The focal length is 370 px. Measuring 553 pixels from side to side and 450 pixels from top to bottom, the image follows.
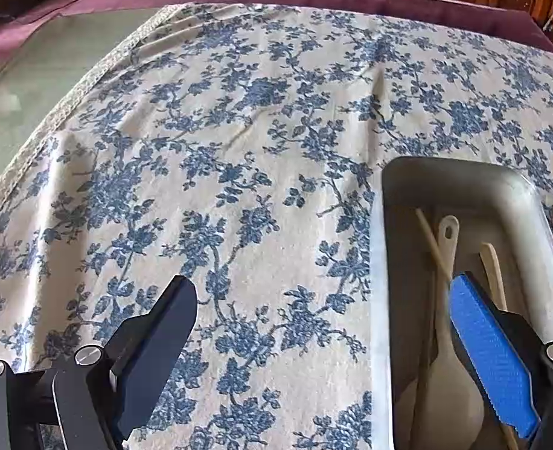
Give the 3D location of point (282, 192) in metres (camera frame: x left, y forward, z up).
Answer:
(-0.005, 0.301, 0.026)

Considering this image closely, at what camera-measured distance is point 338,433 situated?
0.188 meters

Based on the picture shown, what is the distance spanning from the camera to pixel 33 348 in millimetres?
205

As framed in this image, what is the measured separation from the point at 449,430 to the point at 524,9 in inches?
52.73

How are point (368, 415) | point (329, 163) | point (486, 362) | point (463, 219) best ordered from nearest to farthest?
1. point (486, 362)
2. point (368, 415)
3. point (463, 219)
4. point (329, 163)

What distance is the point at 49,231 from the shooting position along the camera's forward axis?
26.3 centimetres

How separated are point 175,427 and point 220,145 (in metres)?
0.240

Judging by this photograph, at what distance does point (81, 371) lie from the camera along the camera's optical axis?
74 millimetres

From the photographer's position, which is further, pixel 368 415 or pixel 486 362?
pixel 368 415

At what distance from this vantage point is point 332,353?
0.219 meters

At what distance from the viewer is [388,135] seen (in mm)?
341

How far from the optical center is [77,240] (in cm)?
27.2

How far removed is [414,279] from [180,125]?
26.3 cm

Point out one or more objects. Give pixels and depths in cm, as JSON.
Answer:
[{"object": "large white spoon", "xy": [446, 373], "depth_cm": 18.5}, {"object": "blue floral tablecloth", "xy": [235, 144], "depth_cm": 33.8}]

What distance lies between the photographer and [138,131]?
0.353 metres

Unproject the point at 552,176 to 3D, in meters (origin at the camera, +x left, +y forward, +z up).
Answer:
(-0.281, 0.303, 0.042)

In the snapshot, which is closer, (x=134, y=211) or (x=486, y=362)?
(x=486, y=362)

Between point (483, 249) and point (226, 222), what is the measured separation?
19.7cm
